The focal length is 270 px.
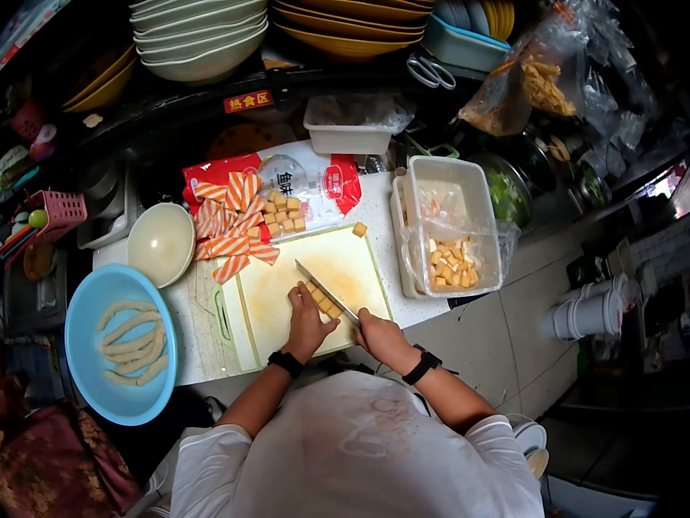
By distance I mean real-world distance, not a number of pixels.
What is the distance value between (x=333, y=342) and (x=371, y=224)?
0.964 feet

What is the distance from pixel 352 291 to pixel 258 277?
20.7 centimetres

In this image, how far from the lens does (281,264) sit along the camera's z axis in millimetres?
572

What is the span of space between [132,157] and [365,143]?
0.605 meters

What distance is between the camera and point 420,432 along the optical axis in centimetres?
25.3

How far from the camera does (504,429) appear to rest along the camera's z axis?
0.266 metres

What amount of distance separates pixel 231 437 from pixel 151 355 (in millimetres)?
315

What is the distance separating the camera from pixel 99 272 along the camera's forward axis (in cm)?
45.4

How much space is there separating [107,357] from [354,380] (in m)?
0.594

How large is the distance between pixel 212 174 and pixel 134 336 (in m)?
0.419

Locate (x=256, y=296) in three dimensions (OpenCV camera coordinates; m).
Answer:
(-0.188, 0.080, 0.538)

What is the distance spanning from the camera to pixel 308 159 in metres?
0.589

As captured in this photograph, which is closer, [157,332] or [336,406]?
[336,406]

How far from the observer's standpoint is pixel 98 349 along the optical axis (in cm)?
41.6

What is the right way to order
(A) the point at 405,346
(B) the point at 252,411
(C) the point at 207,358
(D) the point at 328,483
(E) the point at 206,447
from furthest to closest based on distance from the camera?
(C) the point at 207,358, (A) the point at 405,346, (B) the point at 252,411, (E) the point at 206,447, (D) the point at 328,483

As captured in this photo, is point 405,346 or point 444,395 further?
point 405,346

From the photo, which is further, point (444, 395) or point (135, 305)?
point (135, 305)

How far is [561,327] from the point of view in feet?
4.351

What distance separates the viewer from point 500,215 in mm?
764

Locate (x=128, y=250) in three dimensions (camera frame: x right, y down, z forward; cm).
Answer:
(-49.8, -2.5, 46.4)

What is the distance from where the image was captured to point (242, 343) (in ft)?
1.690

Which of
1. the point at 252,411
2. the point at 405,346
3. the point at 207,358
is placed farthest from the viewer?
the point at 207,358

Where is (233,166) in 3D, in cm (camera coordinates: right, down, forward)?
(-24.4, -20.7, 52.6)
